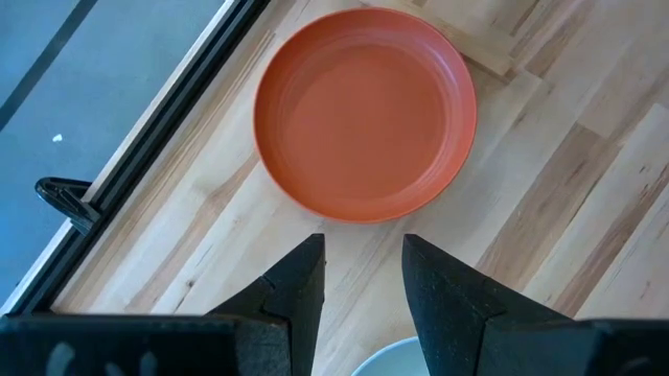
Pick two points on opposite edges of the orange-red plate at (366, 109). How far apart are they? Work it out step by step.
Actual span ≈ 19.8 cm
Edges: (254, 114), (476, 114)
Span in the image = 476 − 254 = 222 px
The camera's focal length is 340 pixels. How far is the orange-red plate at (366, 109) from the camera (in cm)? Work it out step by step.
Depth = focal length × actual span / span in the image = 340 × 19.8 / 222 = 30.3 cm
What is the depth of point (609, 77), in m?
0.305
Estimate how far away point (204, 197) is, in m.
0.345
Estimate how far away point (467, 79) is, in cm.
29.2
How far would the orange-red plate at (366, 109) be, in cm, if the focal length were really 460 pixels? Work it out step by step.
Depth = focal length × actual span / span in the image = 460 × 19.8 / 222 = 41.0 cm
